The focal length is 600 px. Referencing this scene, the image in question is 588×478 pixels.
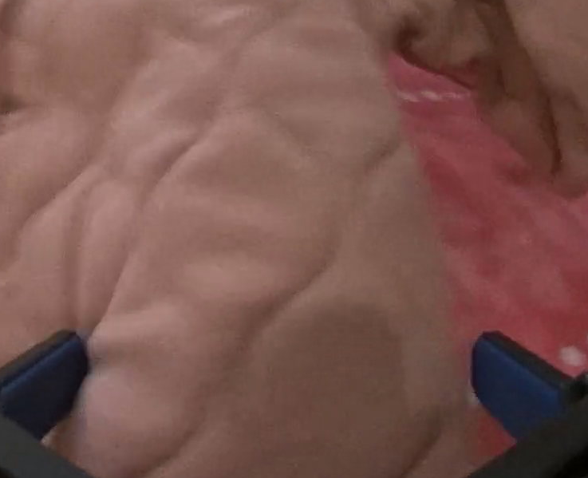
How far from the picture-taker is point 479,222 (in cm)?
23.1

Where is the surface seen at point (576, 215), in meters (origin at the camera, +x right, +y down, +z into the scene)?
(0.130, -0.009, 0.253)

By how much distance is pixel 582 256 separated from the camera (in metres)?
0.235

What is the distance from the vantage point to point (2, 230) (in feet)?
0.521

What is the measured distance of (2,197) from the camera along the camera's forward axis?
165mm

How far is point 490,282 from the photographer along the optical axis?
210mm

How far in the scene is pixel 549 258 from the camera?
228 mm

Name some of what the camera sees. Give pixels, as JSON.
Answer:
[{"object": "garment", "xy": [207, 86]}]

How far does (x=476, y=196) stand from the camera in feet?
0.790

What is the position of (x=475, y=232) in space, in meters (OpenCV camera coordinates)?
(0.071, -0.002, 0.226)

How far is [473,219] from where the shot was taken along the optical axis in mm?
231
